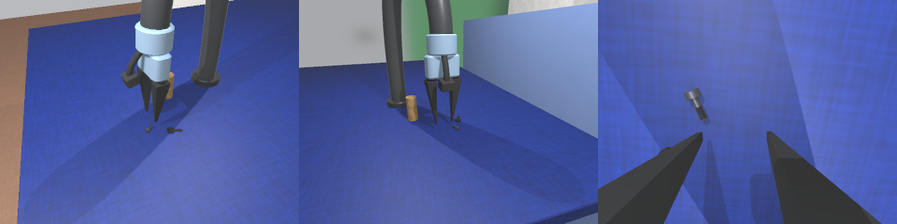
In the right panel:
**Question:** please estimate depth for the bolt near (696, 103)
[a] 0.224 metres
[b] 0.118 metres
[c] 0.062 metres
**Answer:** [b]

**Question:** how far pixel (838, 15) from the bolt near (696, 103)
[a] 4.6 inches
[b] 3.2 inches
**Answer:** [a]

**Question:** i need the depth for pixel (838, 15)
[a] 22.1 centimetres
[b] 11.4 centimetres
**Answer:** [b]

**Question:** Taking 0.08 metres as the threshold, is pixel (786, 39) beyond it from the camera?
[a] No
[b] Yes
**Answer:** [b]

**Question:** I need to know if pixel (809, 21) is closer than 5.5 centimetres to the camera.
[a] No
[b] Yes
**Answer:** [a]

